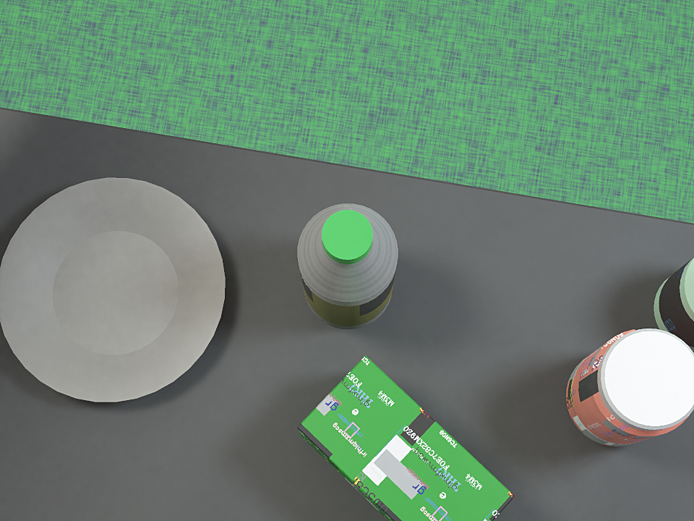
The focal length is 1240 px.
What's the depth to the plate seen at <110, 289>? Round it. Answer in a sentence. The estimated depth of the plate seen at <110, 289> from the camera is 87 centimetres.
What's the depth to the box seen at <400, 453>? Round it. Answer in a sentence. The estimated depth of the box seen at <400, 453> from the camera is 78 centimetres.
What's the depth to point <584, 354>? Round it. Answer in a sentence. The estimated depth of point <584, 354> from the camera is 86 centimetres.
